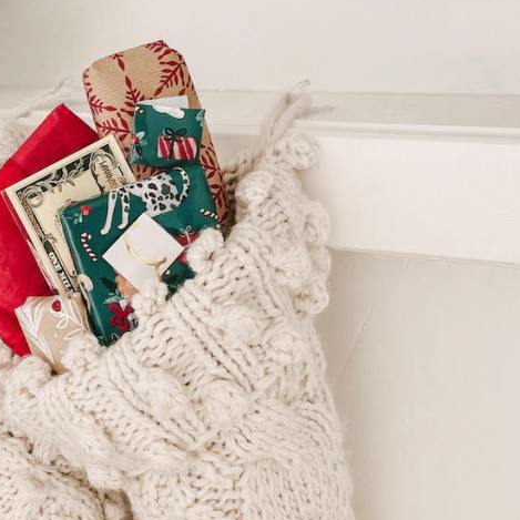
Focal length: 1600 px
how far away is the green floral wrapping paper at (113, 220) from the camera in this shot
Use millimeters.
Around 853 millimeters.

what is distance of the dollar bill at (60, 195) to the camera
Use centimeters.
That's 86.2 centimeters.

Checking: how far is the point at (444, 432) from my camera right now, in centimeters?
Approximately 96.3 centimeters.

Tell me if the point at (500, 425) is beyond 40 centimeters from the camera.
Yes

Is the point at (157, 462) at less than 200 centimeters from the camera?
Yes

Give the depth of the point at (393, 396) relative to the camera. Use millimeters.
Somewhere near 973 millimeters.

